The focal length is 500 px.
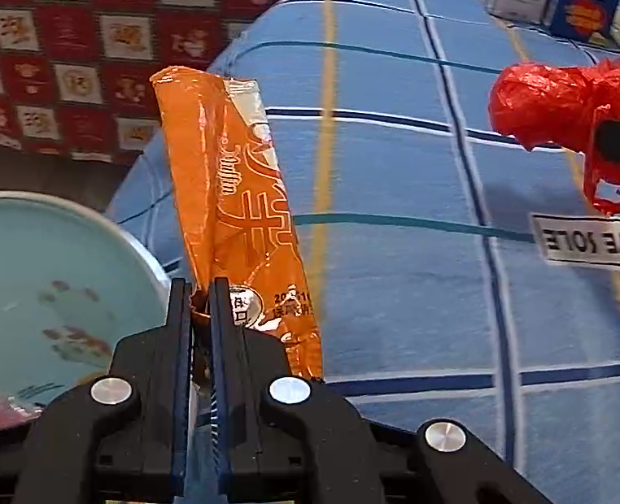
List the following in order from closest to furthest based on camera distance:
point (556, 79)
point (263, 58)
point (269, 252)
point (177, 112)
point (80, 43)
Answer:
point (269, 252)
point (177, 112)
point (556, 79)
point (263, 58)
point (80, 43)

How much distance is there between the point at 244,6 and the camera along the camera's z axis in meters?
0.62

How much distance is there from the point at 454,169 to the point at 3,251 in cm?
25.7

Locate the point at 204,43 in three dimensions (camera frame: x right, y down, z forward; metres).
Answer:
(-0.146, -0.301, 0.670)

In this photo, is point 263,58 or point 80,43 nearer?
point 263,58

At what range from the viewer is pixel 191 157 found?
15.6cm

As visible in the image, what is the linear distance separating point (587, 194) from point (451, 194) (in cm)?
7.1

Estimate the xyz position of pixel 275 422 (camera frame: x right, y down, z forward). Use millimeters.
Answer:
(-5, 28, 78)

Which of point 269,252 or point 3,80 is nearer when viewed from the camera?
point 269,252

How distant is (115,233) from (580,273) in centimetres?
22.4

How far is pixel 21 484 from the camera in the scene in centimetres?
5.3

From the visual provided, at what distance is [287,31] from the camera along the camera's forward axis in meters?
0.33

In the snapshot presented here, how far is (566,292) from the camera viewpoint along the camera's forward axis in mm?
214

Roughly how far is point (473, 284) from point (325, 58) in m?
0.18

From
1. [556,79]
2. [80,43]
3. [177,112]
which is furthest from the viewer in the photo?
[80,43]

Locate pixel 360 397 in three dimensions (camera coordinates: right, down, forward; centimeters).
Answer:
(2.0, 5.3, 17.9)

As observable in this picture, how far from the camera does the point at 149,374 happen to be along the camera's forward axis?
0.09 metres

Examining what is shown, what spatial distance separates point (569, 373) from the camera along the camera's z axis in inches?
7.20

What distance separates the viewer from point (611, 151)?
0.633ft

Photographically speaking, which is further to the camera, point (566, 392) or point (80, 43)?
point (80, 43)

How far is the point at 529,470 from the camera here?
160mm

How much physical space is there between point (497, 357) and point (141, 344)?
143mm

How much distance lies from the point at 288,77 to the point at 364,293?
157mm
